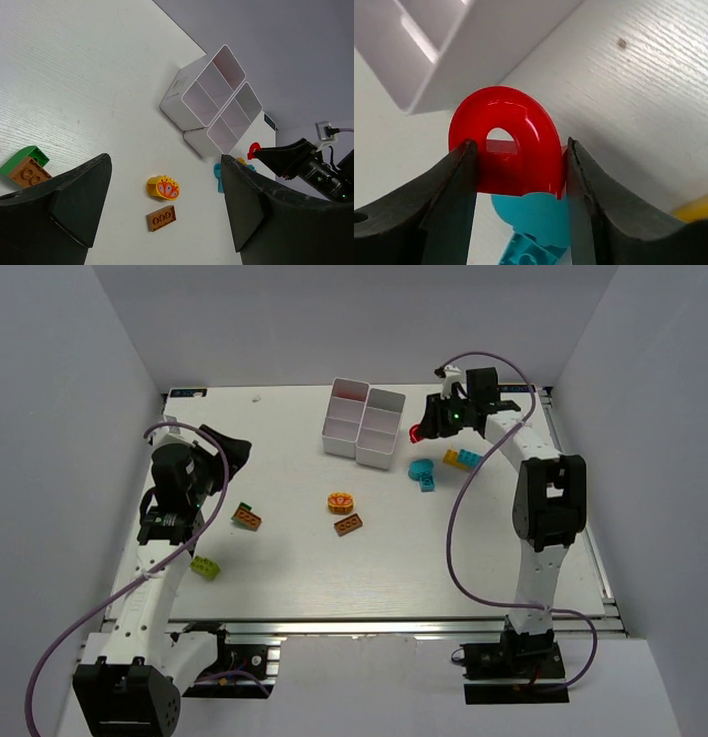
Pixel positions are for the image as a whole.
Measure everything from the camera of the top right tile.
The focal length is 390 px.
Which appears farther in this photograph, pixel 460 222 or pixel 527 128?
pixel 527 128

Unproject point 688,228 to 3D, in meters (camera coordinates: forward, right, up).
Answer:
(0.038, 0.015, -0.009)

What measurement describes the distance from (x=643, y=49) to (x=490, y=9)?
0.348 ft

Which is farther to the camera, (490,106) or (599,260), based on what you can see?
(490,106)

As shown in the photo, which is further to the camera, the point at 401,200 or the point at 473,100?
the point at 473,100

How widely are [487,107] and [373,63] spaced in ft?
0.364

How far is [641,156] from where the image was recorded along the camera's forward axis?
0.762ft

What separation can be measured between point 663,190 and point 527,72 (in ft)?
0.367

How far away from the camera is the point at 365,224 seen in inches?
2.82

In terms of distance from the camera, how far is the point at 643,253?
0.153 ft

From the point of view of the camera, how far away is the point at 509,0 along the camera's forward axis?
6.59 inches

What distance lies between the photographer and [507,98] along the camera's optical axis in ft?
0.451

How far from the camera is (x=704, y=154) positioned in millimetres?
220

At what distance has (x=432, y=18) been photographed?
0.273 meters

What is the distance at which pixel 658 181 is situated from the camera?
0.230 m

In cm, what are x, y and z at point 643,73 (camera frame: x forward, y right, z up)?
(22.8, 6.7, 3.5)

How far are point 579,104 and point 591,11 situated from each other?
5.8 cm

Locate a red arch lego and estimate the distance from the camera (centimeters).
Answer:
(508, 125), 13.8 centimeters
